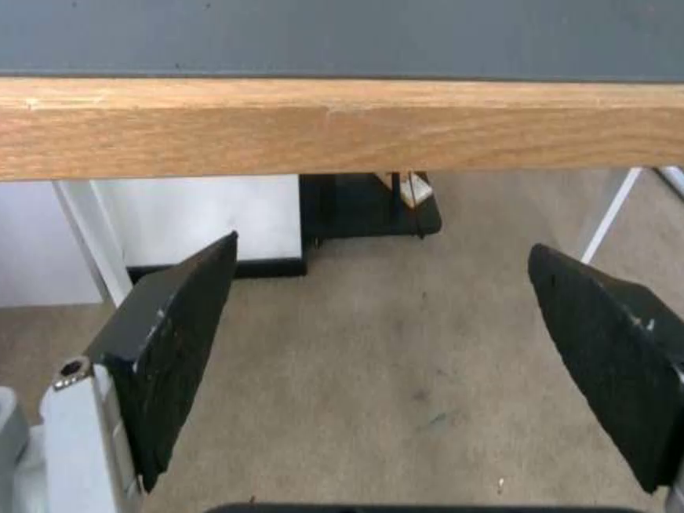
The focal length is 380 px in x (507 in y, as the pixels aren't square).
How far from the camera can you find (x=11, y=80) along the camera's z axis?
0.414 feet

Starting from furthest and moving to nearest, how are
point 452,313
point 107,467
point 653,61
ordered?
point 452,313 → point 653,61 → point 107,467

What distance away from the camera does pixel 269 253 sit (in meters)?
1.084

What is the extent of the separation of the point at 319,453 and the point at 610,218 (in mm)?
878

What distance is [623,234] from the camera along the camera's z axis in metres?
1.252

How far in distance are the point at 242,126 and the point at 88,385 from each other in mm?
79

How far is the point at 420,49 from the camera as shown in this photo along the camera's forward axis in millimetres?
154

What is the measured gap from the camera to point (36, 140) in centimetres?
12.7

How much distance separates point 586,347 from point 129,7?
196mm

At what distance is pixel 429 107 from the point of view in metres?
0.133

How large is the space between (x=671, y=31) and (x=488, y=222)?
112.8 cm

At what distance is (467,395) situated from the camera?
90.0 cm

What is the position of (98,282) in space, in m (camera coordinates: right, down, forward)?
(-0.640, 0.052, 1.015)

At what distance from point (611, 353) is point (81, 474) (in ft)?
0.369

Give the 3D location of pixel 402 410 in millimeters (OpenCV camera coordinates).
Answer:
(137, 265, 875)

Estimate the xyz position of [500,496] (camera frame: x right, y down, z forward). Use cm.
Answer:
(32.5, 37.0, 77.5)

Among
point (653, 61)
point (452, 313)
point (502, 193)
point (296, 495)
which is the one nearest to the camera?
point (653, 61)

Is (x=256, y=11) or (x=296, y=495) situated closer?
(x=256, y=11)

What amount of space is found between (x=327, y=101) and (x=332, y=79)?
0.033ft

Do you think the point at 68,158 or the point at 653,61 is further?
the point at 653,61

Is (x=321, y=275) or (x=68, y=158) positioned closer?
(x=68, y=158)

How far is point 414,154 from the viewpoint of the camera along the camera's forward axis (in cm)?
14.2

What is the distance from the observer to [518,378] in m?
0.929
